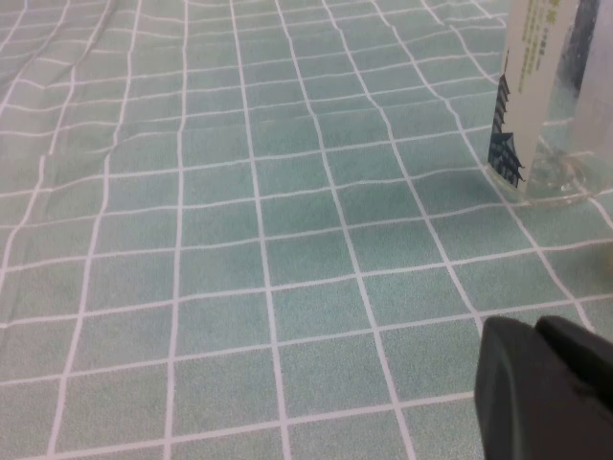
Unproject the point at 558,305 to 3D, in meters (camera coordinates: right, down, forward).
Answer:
(0.123, 0.032, 0.280)

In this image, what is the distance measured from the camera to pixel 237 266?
1.040 feet

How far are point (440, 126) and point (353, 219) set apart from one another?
115 millimetres

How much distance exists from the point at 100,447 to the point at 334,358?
10.6 centimetres

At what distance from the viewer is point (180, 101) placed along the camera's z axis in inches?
18.46

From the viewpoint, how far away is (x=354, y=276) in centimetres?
30.5

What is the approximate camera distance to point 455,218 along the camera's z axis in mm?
333

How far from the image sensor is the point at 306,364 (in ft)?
0.87

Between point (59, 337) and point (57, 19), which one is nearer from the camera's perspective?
point (59, 337)

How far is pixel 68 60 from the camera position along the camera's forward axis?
53.6 cm

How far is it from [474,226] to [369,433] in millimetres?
143

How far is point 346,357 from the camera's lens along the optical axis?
266mm

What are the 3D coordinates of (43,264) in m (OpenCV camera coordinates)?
(-0.147, 0.014, 0.330)

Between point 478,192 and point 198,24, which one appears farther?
point 198,24

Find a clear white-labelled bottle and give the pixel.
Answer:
[556, 96]

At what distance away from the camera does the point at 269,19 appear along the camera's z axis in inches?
23.29

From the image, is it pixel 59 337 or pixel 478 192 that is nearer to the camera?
pixel 59 337

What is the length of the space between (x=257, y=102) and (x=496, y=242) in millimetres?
230
